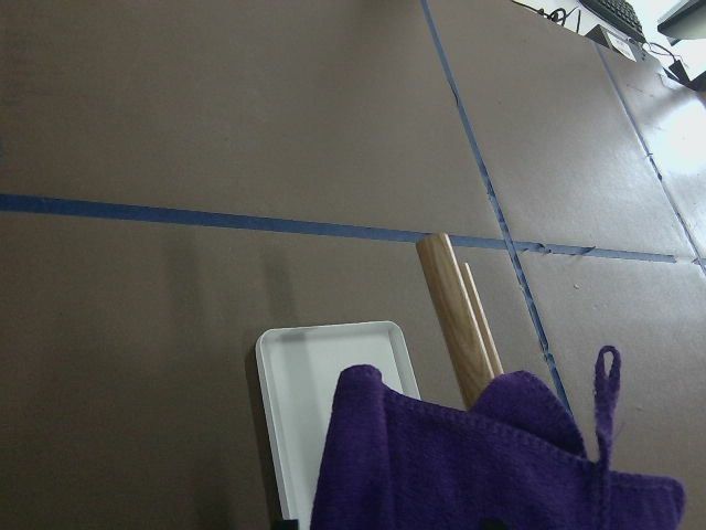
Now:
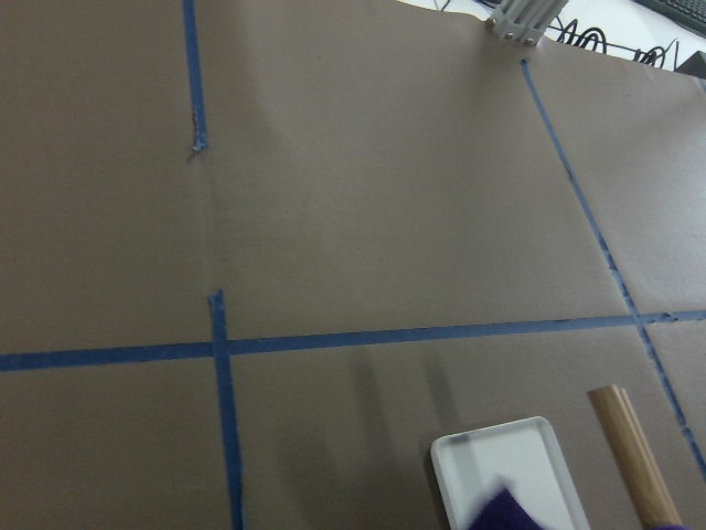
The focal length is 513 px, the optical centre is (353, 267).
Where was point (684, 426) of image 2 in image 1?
[547, 352]
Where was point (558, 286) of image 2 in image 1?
[430, 201]
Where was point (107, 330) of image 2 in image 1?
out of view
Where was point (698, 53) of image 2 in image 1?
[598, 26]
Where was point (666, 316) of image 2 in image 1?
[540, 246]
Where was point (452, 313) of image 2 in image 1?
[305, 208]
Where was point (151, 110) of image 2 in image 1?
out of view
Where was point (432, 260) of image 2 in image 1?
[289, 151]
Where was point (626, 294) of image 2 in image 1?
[501, 219]
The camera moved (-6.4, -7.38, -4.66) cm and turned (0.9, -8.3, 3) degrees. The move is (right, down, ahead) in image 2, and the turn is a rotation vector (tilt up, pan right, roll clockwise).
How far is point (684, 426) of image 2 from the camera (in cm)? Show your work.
In image 1: (547, 352)
Lens distortion: small
Corrected for the turn = (547, 352) rotated by (-0.9, 8.3, -3) degrees = (643, 354)
Parallax in y = 354 - 426 = -72 px
Pixels from centre = 354 - 267 = 87 px
Depth = (focal length * move down - pixels from centre * move ahead) / parallax = (513 * (-7.38) - 87 * (-4.66)) / (-72) = (-3785.94 - (-405.42)) / (-72) = -3380.52 / (-72) = 47.0 cm
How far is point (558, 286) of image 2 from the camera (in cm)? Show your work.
In image 1: (430, 201)
Lens distortion: small
Corrected for the turn = (430, 201) rotated by (-0.9, 8.3, -3) degrees = (504, 201)
Parallax in y = 201 - 286 = -85 px
Pixels from centre = 201 - 267 = -66 px
Depth = (focal length * move down - pixels from centre * move ahead) / parallax = (513 * (-7.38) - (-66) * (-4.66)) / (-85) = (-3785.94 - 307.56) / (-85) = -4093.5 / (-85) = 48.2 cm
